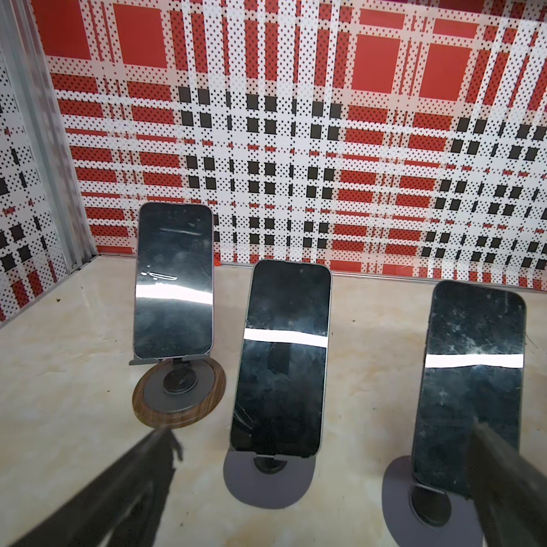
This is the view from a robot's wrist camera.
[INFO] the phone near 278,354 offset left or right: left 3.0 cm
